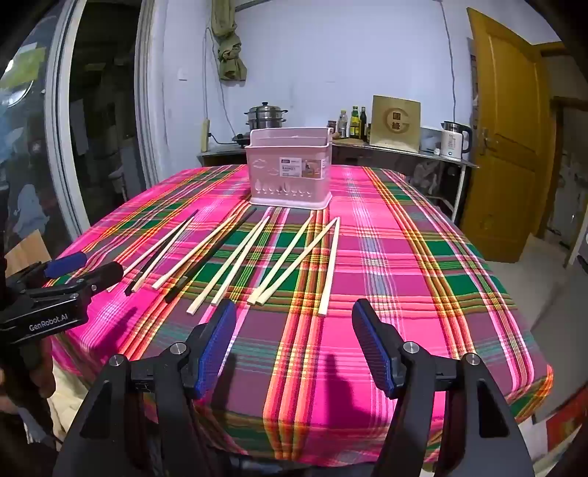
pixel (439, 116)–pixel (339, 166) distance (cm): 132
pixel (150, 372) / pixel (180, 212) distance (cm): 40
camera-nearest of pixel (180, 212) and pixel (339, 166): pixel (180, 212)
depth excess of pixel (439, 116) over pixel (150, 372) (cm): 118
pixel (484, 245) depth value (cm): 127
